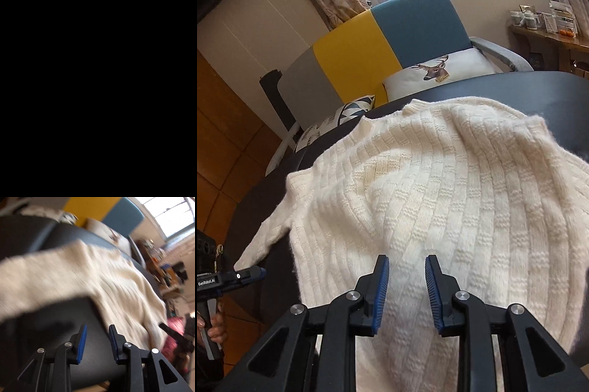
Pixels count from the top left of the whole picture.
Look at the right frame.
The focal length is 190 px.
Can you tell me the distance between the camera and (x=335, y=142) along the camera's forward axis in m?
0.468

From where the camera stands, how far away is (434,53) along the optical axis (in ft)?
2.266

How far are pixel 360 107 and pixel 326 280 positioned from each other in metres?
0.828

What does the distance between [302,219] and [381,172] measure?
18.0 centimetres

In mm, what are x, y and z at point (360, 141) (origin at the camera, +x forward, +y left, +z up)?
(372, 68, 113)

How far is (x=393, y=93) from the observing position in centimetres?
72.3

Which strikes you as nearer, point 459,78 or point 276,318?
point 276,318

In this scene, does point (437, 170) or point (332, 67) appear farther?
point (332, 67)

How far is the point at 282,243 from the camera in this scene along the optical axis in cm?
34.7

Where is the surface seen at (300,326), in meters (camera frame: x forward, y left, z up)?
(0.051, 0.037, -0.049)

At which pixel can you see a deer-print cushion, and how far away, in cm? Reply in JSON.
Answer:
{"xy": [440, 73], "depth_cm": 60.9}

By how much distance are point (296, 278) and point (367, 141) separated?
11.35 inches

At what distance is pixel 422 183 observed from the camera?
21.0 cm

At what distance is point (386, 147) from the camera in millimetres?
306

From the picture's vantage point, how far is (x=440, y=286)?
0.266 ft

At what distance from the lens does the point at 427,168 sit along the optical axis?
0.229m

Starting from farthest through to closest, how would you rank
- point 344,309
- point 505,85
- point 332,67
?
point 332,67
point 505,85
point 344,309

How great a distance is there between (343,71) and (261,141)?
1.029 meters
